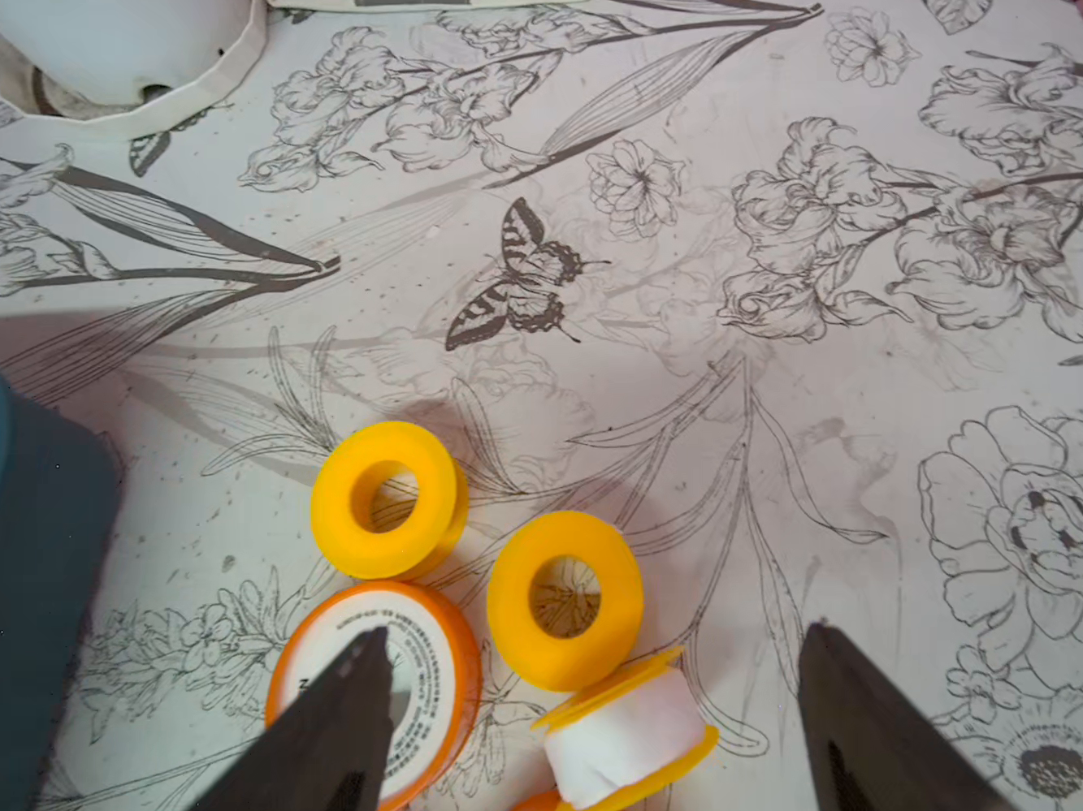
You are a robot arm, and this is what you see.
**Of the two, the yellow spool at (556,662) and the sealing tape at (383,450), which one is farther back?**
sealing tape

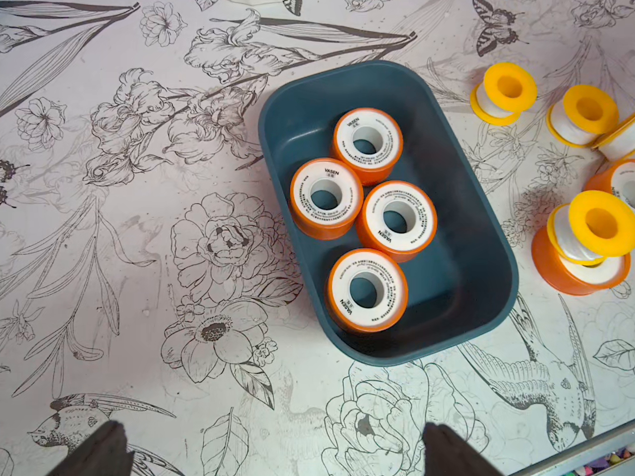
**Of the two, the yellow spool at (507,95) and the orange spool at (558,272), which one is farther back?**
yellow spool

